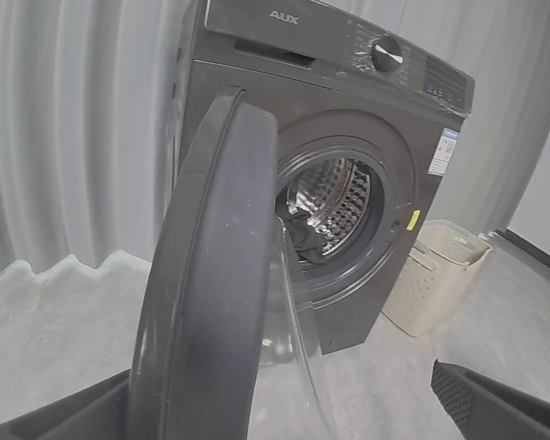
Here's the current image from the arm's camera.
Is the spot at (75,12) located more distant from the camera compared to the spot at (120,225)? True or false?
False.

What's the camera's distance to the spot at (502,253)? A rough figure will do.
~190 cm.

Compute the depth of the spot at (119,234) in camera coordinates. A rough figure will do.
~99 cm.

